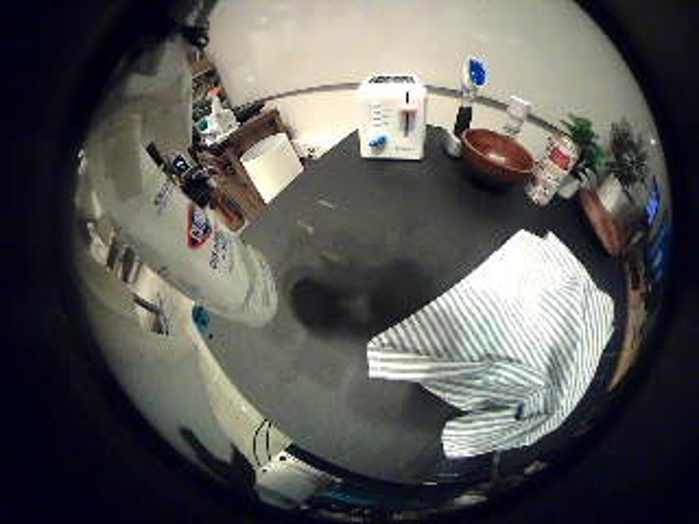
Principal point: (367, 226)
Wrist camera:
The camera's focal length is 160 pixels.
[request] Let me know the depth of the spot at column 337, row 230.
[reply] 296 millimetres
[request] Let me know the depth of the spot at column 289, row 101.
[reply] 791 millimetres
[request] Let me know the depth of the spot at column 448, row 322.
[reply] 184 millimetres
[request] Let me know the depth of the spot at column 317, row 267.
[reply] 255 millimetres
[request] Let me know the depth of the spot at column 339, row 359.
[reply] 172 millimetres
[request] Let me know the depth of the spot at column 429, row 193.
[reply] 334 millimetres
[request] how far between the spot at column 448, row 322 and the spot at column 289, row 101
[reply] 1214 millimetres
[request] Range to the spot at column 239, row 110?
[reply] 918 millimetres
